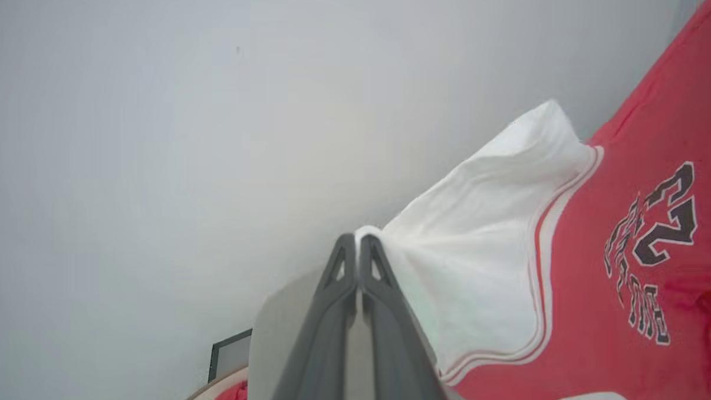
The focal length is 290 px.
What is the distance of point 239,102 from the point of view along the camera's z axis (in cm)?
49.1

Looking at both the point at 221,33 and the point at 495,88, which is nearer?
the point at 221,33

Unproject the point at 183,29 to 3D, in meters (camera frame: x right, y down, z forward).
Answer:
(-0.233, -0.230, 0.399)

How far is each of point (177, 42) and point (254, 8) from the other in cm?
11.7

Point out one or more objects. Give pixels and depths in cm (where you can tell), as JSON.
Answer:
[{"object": "plain pale wall", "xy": [162, 107], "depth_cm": 47.2}, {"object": "basket", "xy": [207, 392]}, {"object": "white sleeve", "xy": [487, 255]}]

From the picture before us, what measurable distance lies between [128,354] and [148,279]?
252 mm

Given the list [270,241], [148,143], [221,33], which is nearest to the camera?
[221,33]

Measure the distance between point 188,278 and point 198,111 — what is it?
46.7 cm

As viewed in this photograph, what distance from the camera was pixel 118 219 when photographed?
59.4cm

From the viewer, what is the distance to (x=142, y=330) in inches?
31.68

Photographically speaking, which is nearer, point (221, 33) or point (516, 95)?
point (221, 33)

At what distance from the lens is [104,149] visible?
1.621 ft

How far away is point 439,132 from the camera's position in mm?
598

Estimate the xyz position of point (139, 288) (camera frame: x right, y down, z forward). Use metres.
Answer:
(-0.549, 0.224, 0.726)

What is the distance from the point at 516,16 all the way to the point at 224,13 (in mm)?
455

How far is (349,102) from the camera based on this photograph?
52.5 cm

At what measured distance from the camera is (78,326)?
660mm

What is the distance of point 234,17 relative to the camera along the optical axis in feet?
1.330
